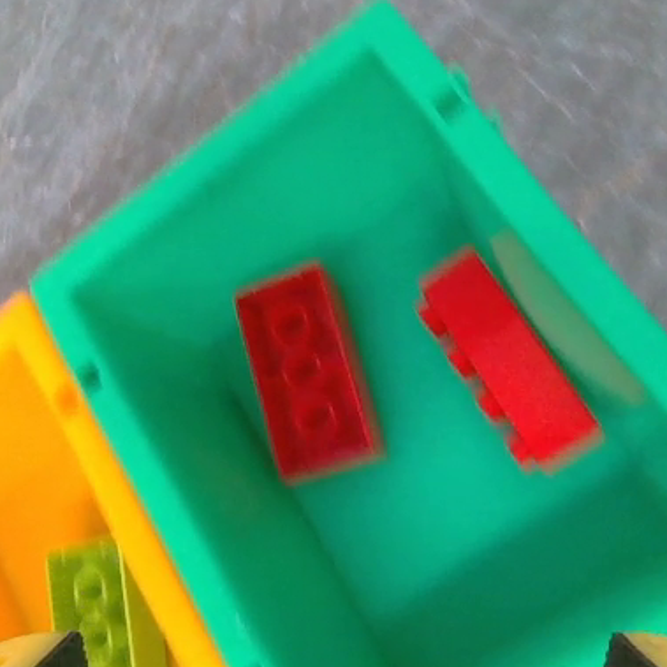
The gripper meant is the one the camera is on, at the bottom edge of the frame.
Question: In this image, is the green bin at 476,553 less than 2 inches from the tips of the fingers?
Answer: No.

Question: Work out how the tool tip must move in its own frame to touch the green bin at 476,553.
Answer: Right 1.7 inches, down 2.6 inches, forward 4.3 inches.

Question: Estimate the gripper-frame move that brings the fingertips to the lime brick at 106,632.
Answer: Left 3.2 inches, down 3.9 inches, forward 4.2 inches.

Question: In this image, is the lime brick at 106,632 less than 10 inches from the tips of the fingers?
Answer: Yes.

